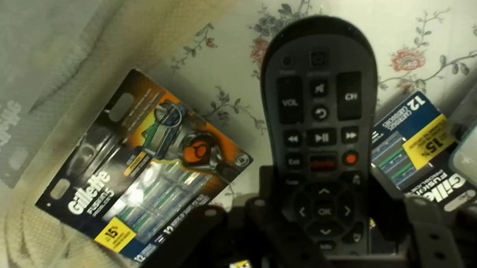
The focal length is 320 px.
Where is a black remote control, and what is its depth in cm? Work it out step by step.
Pixel: (319, 80)
Opposite edges: (269, 133), (370, 138)
Size in pixels = sqrt((370 - 269)^2 + (138 - 133)^2) = 101 px
True size: about 4.5 cm
Distance from the camera = focal length * true size / size in pixels = 320 * 4.5 / 101 = 14.3 cm
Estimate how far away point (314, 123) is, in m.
0.141
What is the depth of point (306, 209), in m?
0.158
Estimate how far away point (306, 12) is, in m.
0.257
